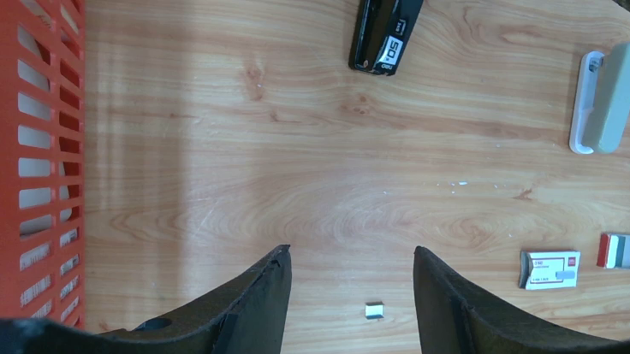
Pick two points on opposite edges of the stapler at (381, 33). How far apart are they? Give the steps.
Physical size: about 4.4 cm
Edge pixels: (355, 28), (408, 39)
Size in the image = sqrt((408 - 355)^2 + (39 - 28)^2) = 54 px
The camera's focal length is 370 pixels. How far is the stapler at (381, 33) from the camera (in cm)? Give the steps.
Distance from the camera = focal length * physical size / size in the image = 370 * 4.4 / 54 = 30.1 cm
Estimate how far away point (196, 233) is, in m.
0.29
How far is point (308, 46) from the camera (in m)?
0.30
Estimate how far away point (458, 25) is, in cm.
34.3
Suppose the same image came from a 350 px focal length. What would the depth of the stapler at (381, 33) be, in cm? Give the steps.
Distance from the camera = focal length * physical size / size in the image = 350 * 4.4 / 54 = 28.5 cm
